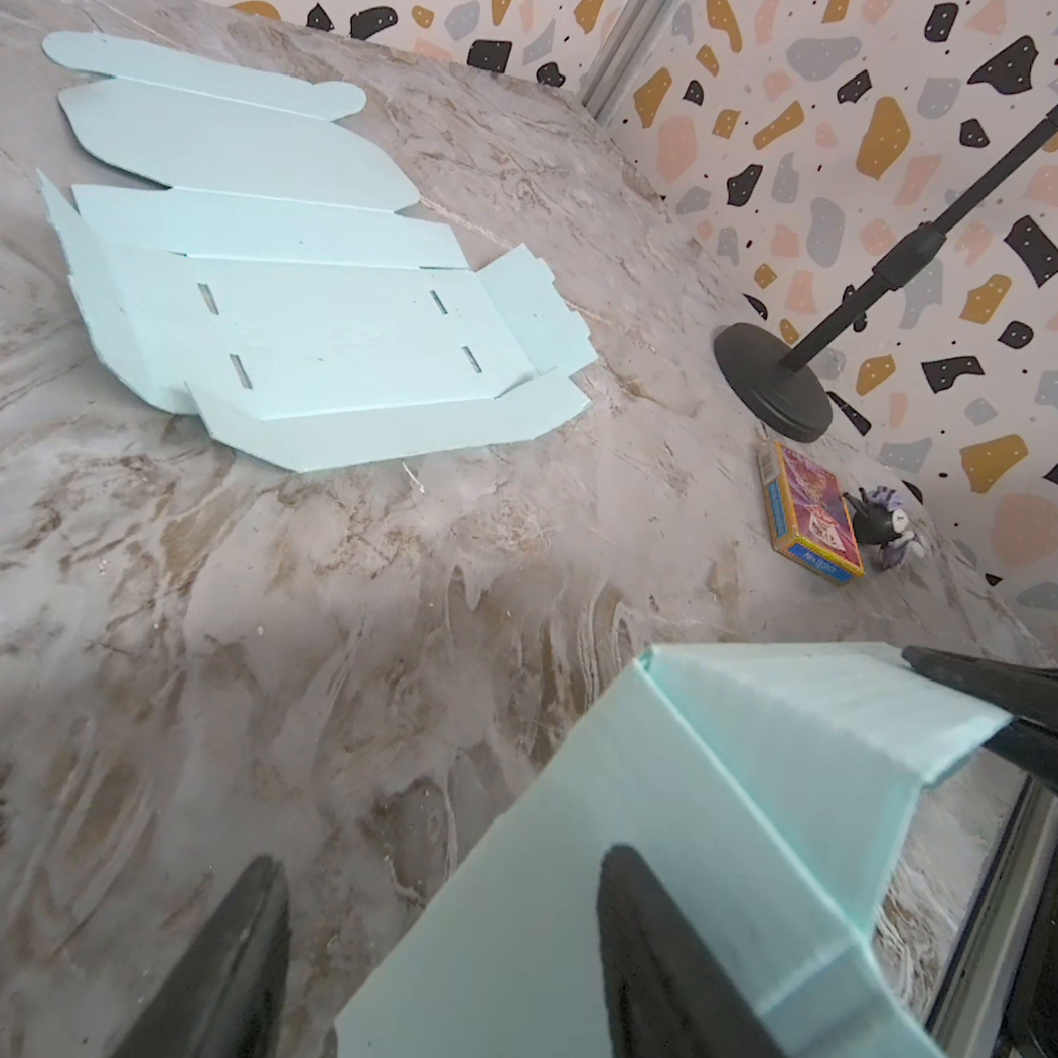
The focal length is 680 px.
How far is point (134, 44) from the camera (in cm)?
41.4
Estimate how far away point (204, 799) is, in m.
0.217
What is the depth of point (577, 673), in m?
0.314
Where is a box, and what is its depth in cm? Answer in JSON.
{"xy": [807, 510], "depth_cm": 45.6}
